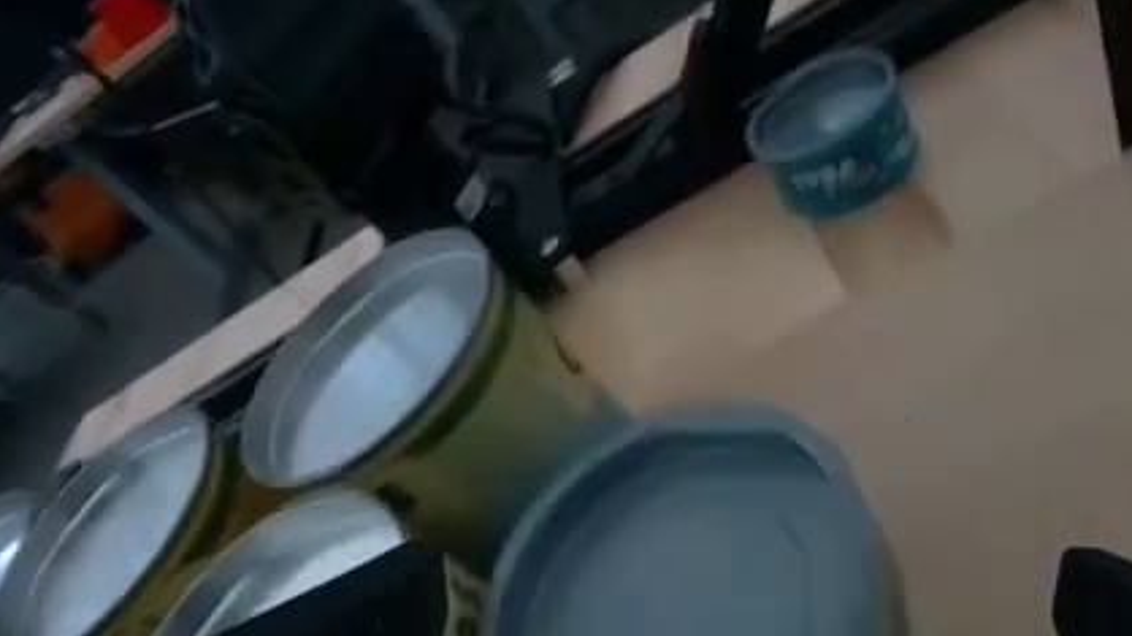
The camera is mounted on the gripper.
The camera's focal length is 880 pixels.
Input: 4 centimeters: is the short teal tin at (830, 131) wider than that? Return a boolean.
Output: True
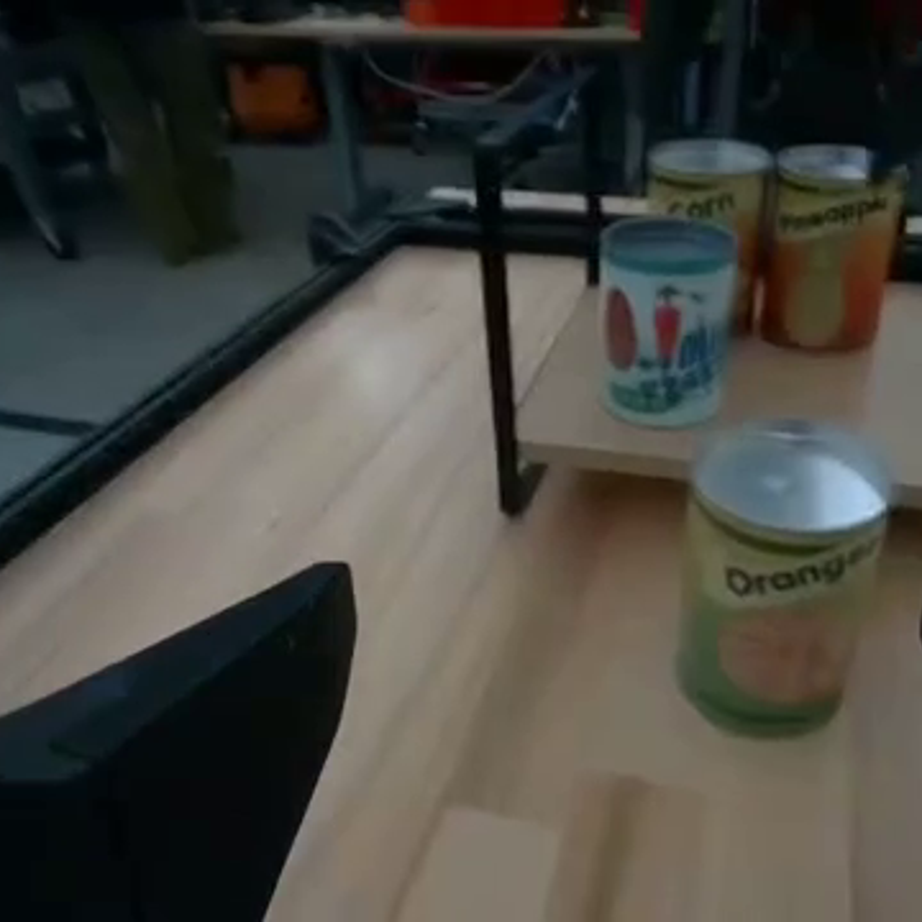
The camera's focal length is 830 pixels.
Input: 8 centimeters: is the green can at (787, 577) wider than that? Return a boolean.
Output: False
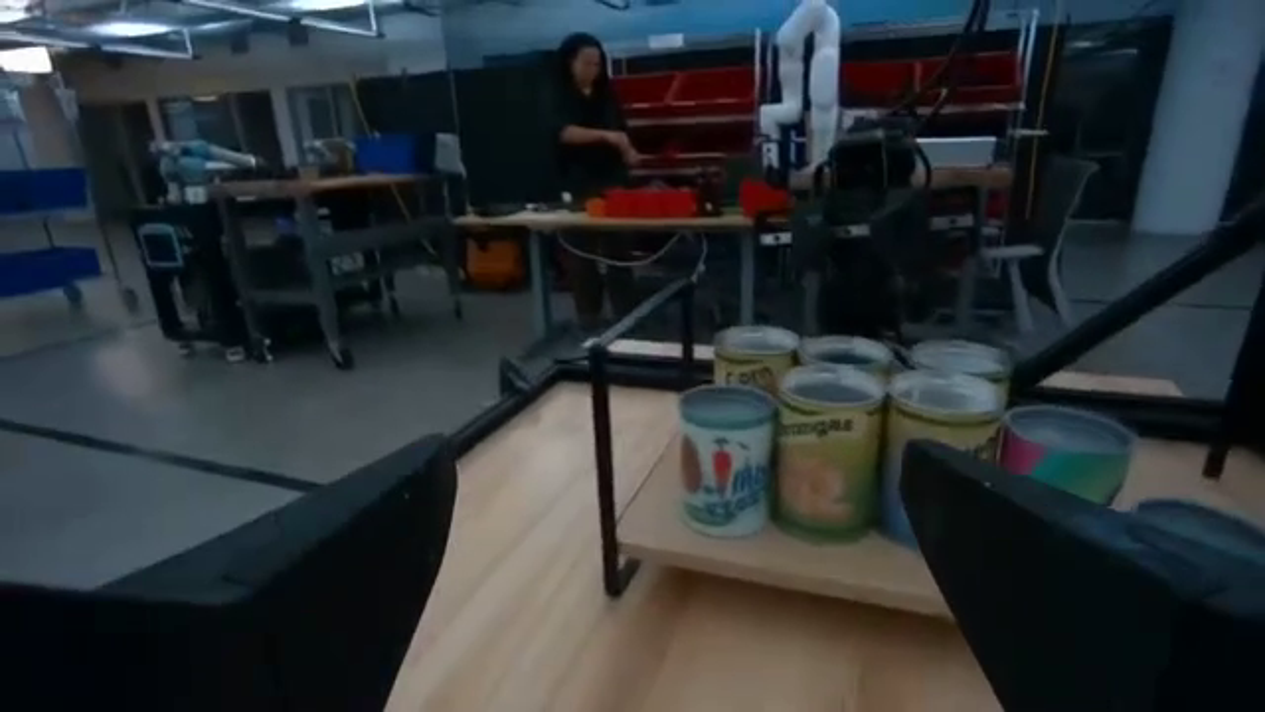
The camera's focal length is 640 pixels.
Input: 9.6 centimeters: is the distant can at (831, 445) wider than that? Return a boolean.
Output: False
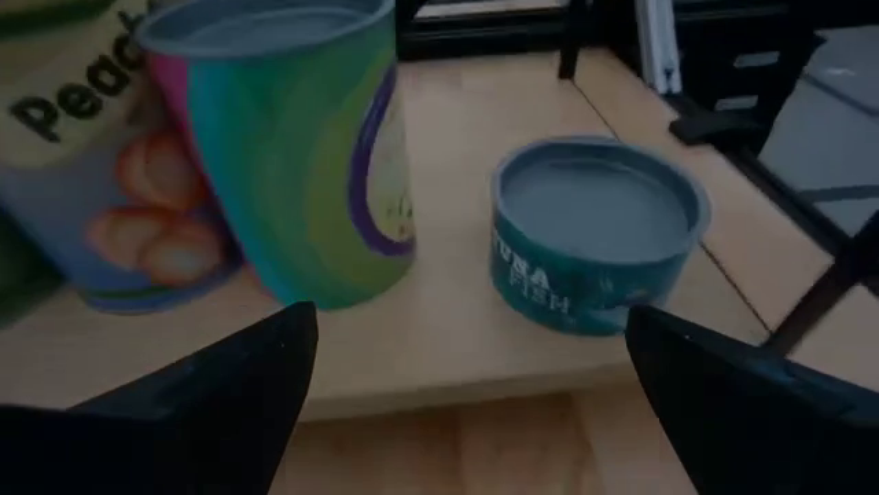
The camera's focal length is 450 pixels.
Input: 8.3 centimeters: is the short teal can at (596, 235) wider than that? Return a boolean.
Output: False
